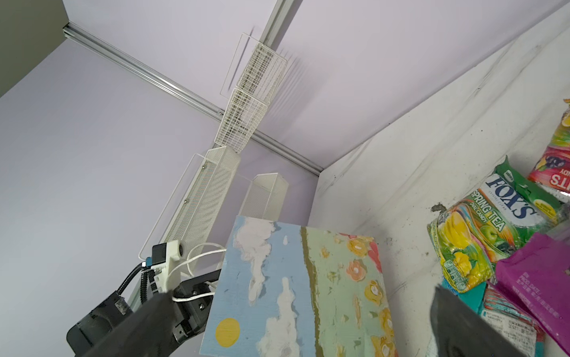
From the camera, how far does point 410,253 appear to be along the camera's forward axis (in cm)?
48.3

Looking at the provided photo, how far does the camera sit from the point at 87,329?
15.99 inches

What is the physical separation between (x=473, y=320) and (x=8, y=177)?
0.975 meters

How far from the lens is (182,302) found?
0.419 metres

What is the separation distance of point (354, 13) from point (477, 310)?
51.4 centimetres

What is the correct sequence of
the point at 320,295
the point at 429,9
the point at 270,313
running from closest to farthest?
the point at 270,313 → the point at 320,295 → the point at 429,9

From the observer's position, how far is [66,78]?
31.99 inches

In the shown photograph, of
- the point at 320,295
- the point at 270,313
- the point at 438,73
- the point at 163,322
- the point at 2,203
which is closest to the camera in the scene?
the point at 163,322

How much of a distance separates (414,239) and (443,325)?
43.8 cm

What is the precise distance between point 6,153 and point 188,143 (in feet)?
1.423

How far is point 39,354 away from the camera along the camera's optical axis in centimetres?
65.3

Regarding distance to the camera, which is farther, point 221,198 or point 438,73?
point 221,198

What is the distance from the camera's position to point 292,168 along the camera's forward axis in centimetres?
104.1

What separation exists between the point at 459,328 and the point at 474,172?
429 millimetres

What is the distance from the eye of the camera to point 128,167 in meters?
0.815

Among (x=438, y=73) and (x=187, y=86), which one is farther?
(x=187, y=86)

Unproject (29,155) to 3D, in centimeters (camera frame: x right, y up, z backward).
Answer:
(-66.7, 6.0, -73.5)

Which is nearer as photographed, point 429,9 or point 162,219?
point 429,9

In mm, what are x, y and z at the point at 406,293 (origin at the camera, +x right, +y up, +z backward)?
(205, -176, -459)

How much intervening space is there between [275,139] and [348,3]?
1.830 feet

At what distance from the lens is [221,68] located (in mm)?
777

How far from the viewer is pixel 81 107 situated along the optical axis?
2.651ft

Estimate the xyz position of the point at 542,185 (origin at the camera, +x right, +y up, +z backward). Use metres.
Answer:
(0.304, -0.008, -0.303)
